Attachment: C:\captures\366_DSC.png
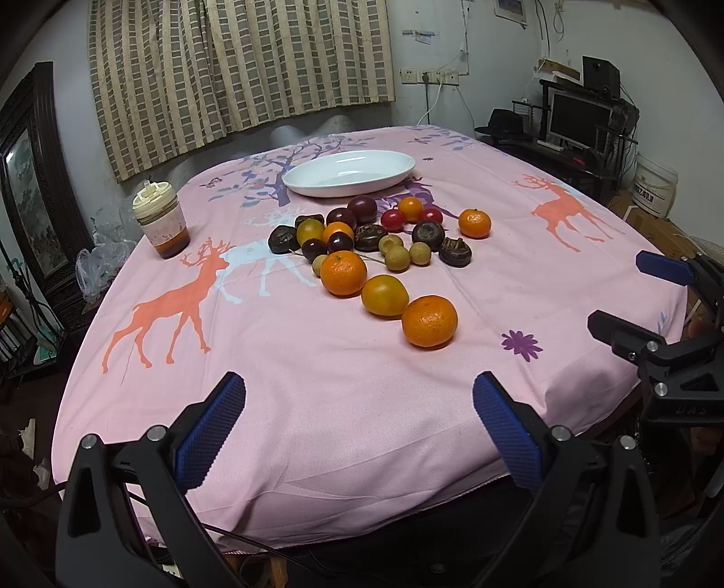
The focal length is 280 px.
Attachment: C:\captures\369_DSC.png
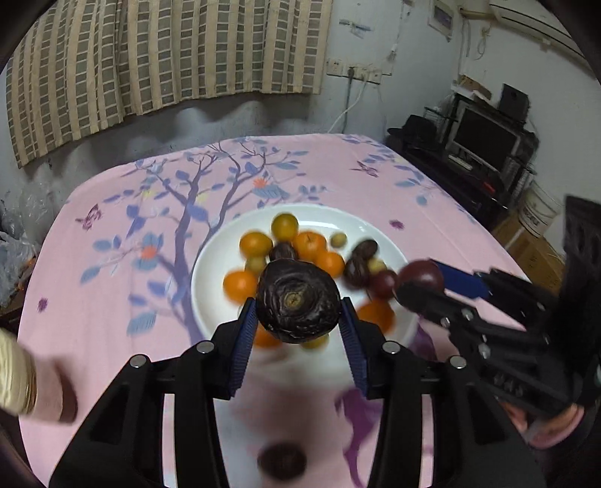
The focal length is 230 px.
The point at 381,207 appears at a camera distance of 40.6 centimetres.
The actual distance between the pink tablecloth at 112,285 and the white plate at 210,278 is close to 14.9 centimetres.
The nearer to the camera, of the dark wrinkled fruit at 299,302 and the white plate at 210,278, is the dark wrinkled fruit.
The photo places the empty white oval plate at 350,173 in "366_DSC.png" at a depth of 54.2 centimetres.
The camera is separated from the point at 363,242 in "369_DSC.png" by 29.2 centimetres.
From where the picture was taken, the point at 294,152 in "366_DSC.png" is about 72.9 centimetres away.
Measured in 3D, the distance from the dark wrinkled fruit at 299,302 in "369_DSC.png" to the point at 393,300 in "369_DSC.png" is 19.2 centimetres.
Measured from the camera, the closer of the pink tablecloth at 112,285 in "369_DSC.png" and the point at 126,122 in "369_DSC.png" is the pink tablecloth at 112,285 in "369_DSC.png".
